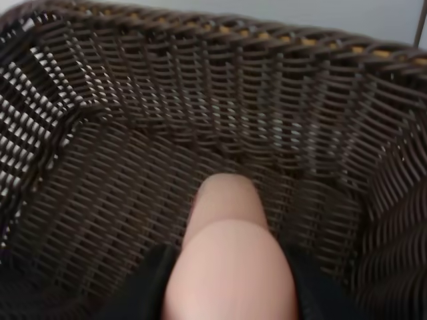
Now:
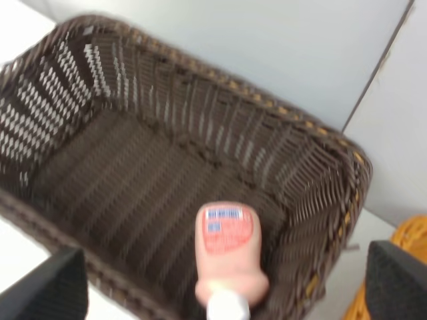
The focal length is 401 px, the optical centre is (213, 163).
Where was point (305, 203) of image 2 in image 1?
[384, 179]
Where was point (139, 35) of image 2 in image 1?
[87, 9]
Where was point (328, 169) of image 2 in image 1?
[409, 112]
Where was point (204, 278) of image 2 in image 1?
out of view
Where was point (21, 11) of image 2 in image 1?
out of view
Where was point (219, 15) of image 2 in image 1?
out of view
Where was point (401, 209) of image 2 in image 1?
out of view
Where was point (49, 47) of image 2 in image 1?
out of view
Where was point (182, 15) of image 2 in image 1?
out of view
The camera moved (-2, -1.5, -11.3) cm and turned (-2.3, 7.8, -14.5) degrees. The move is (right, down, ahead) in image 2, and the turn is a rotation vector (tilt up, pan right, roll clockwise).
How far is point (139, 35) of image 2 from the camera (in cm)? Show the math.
Match in image 1: (87, 9)
Lens distortion: small
Corrected for the turn = (87, 9) rotated by (2.3, -7.8, 14.5) degrees = (70, -53)
Parallax in y = -53 − 35 = -88 px
Pixels from centre = -53 − 163 = -216 px
Depth = (focal length × move down − pixels from centre × move ahead) / parallax = (401 × (-1.5) − (-216) × (-11.3)) / (-88) = (-601.5 − 2440.8) / (-88) = -3042.3 / (-88) = 34.6 cm
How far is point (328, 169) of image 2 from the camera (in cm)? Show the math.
Match in image 1: (409, 112)
Lens distortion: small
Corrected for the turn = (409, 112) rotated by (2.3, -7.8, 14.5) degrees = (354, 141)
Parallax in y = 141 − 169 = -28 px
Pixels from centre = 141 − 163 = -22 px
Depth = (focal length × move down − pixels from centre × move ahead) / parallax = (401 × (-1.5) − (-22) × (-11.3)) / (-28) = (-601.5 − 248.6) / (-28) = -850.1 / (-28) = 30.4 cm
